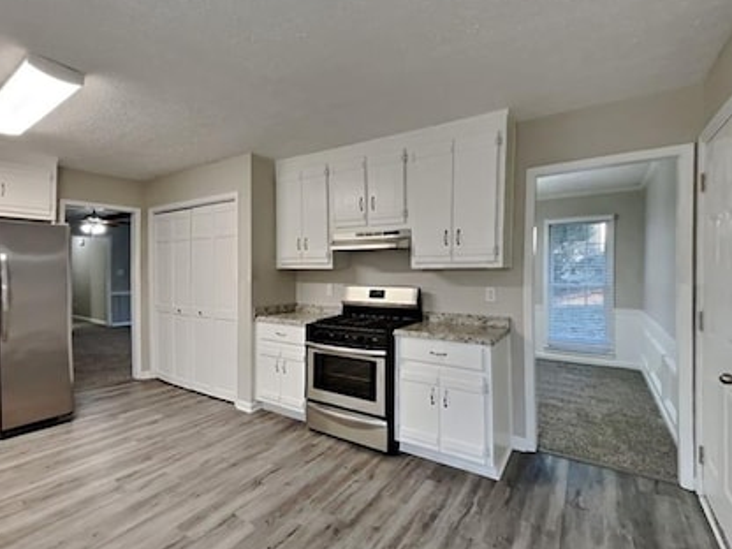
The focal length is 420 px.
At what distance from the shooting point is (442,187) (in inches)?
133

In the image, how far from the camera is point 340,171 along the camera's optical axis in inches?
150

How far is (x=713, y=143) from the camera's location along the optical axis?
2645 millimetres

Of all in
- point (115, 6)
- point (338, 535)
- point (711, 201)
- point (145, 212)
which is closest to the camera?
point (115, 6)

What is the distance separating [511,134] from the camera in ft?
10.8

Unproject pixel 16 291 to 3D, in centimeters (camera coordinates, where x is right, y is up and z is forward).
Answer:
(-290, -14, 308)

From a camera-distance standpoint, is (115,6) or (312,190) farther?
(312,190)

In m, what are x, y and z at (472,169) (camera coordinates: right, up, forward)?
(0.74, 0.76, 3.25)

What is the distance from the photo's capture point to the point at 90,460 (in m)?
2.72

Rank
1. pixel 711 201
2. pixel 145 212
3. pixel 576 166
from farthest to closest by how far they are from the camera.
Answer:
pixel 145 212, pixel 576 166, pixel 711 201

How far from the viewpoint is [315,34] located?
2.04m

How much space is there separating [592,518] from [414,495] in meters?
0.96

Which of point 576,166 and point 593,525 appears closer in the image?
point 593,525

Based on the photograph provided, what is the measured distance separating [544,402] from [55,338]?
4.79 m

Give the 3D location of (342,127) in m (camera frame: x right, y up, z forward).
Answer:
(-0.22, 1.15, 3.35)

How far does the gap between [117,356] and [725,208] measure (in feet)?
23.3

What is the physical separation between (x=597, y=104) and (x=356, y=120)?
64.6 inches

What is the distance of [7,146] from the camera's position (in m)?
3.38

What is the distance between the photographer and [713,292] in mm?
2593

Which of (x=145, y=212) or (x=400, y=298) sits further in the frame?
(x=145, y=212)

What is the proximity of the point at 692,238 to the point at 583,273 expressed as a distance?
13.1 ft

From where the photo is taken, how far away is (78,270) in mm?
10548

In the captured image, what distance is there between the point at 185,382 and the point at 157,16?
376 centimetres
